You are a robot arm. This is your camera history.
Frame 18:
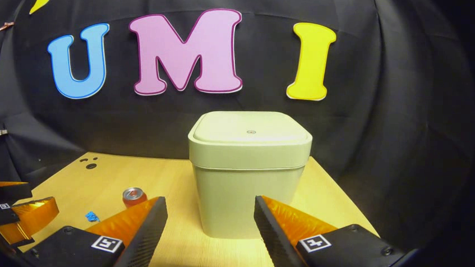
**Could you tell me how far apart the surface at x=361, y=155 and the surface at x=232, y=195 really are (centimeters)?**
67.4

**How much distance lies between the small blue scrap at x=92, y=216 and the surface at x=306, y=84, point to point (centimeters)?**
81.4

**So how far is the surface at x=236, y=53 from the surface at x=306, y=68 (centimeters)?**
23.0

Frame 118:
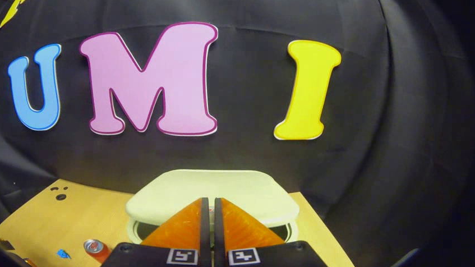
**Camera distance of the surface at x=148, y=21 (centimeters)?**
29.1

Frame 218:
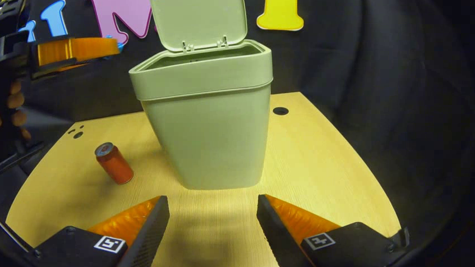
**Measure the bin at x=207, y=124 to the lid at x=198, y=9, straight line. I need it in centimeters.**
27.0

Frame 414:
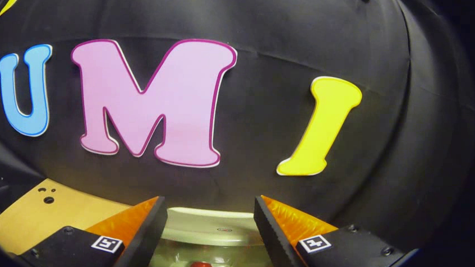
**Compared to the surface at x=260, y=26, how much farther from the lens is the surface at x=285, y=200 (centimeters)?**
23.6

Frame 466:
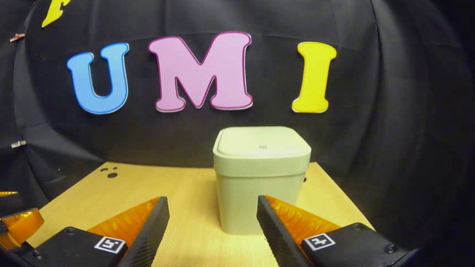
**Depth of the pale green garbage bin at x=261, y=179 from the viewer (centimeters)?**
34.1

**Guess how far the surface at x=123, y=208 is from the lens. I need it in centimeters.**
49.4

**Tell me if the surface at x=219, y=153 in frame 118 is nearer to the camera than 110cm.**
Yes

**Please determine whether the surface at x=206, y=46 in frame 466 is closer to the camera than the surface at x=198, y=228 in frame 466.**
No

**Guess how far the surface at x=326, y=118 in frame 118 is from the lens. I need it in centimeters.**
46.4

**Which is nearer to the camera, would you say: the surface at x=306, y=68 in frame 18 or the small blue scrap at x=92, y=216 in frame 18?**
small blue scrap at x=92, y=216 in frame 18

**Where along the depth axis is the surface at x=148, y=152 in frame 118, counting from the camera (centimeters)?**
44.6

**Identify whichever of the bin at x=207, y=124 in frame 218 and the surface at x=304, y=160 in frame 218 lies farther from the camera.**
surface at x=304, y=160 in frame 218

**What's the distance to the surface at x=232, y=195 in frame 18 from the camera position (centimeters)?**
29.1

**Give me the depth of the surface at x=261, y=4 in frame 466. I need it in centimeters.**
45.7

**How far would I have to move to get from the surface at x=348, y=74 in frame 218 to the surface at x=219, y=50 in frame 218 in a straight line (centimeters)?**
56.1

